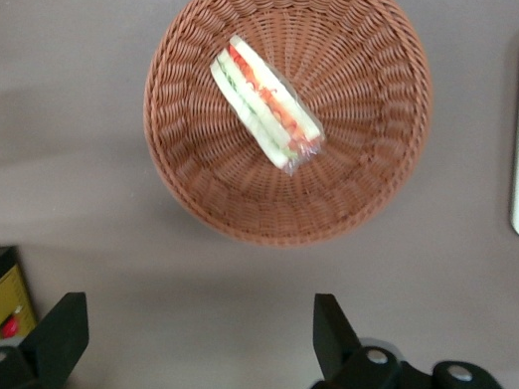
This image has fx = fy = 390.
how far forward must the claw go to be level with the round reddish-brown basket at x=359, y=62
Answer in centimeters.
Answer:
27.4cm
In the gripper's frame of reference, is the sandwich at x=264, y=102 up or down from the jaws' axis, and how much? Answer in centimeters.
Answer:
8.5cm up
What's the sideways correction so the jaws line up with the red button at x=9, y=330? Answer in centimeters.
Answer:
26.5cm to the left
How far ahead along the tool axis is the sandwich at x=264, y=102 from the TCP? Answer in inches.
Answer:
8.1in
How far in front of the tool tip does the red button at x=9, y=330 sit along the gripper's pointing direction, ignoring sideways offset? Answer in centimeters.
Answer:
28.9cm
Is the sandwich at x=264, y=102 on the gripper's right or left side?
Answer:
Right
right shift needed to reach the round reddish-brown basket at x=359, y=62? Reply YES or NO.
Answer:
YES
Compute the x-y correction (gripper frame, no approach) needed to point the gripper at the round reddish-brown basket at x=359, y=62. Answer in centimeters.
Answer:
15.0cm to the right, then 13.0cm up
